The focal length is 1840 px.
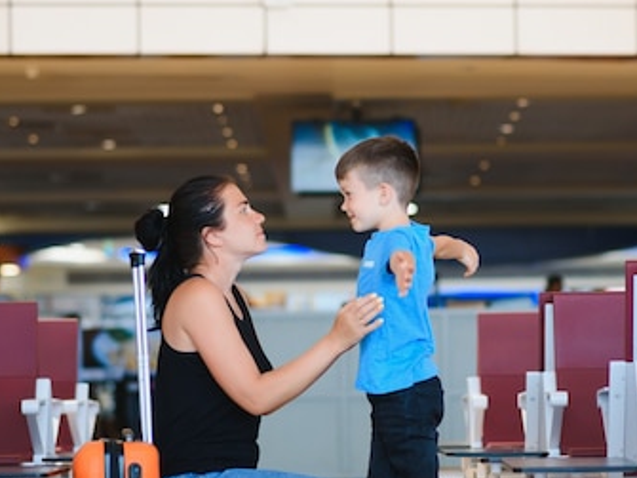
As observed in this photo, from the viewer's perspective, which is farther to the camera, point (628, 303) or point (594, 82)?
point (594, 82)

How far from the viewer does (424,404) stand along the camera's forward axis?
5160mm

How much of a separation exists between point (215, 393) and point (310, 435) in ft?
30.0

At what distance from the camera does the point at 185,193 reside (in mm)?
5402

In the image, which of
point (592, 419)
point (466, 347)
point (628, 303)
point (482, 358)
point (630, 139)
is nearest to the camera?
point (628, 303)

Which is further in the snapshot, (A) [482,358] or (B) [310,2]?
(B) [310,2]

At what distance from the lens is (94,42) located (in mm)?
16911

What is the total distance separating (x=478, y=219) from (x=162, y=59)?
553 inches

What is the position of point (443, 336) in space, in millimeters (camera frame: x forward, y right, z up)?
(14786, 1009, -780)

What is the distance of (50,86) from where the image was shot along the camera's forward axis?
62.3 ft

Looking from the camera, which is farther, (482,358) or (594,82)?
(594,82)

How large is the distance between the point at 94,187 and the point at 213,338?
22278mm

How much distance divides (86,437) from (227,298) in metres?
4.10

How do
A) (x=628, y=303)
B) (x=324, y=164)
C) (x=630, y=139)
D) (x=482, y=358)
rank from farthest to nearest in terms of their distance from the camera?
(x=630, y=139), (x=324, y=164), (x=482, y=358), (x=628, y=303)

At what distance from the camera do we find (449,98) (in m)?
19.8

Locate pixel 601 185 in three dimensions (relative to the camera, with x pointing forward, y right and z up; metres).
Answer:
(27.29, 4.20, 0.79)

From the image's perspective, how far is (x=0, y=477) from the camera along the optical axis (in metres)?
5.17

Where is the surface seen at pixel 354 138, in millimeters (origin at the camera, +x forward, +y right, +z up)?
(19041, 373, 1041)

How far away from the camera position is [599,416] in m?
8.00

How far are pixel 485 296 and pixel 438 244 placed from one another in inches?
981

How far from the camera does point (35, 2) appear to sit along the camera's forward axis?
16.9 metres

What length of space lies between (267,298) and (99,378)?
1085 cm

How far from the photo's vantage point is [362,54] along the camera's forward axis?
56.1 feet
